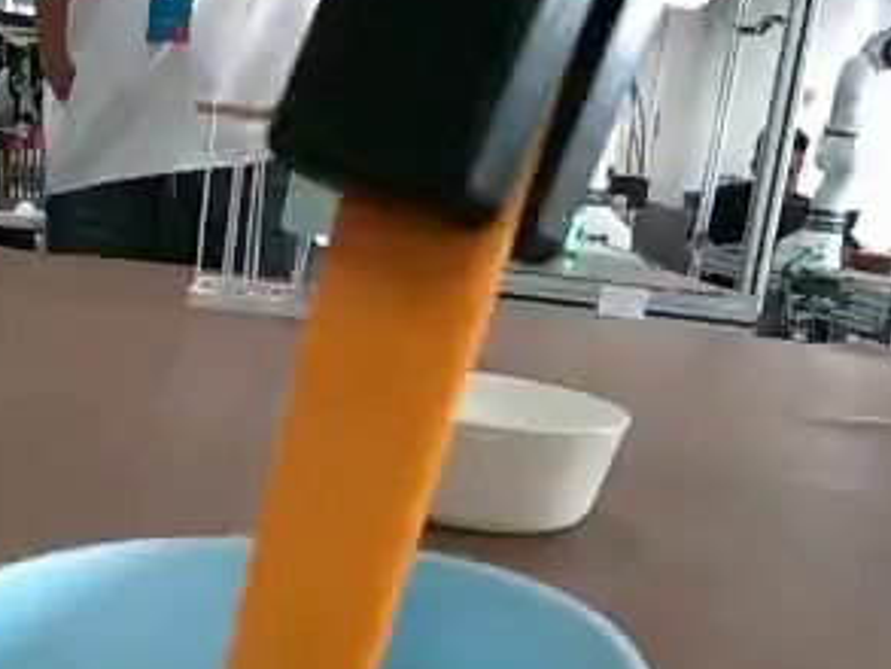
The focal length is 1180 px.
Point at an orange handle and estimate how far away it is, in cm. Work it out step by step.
Location: (351, 521)
Opposite edges: (263, 494), (420, 541)
Size in the image = sqrt((420 - 263)**2 + (541 - 494)**2) = 164 px
Actual size ~ 1.5 cm
Distance from the camera = focal length * actual size / size in the image = 1180 * 1.5 / 164 = 10.8 cm
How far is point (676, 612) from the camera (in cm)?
40.3
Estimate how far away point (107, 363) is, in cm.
72.3
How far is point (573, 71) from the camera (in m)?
0.11
